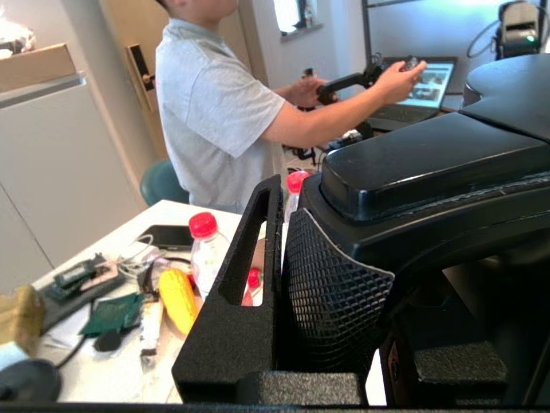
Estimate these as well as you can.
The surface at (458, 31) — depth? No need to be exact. roughly 137 centimeters
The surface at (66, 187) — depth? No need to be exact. roughly 168 centimeters
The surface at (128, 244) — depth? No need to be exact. roughly 86 centimeters
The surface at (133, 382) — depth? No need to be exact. roughly 51 centimeters
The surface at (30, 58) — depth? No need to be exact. roughly 149 centimeters
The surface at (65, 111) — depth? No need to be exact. roughly 164 centimeters
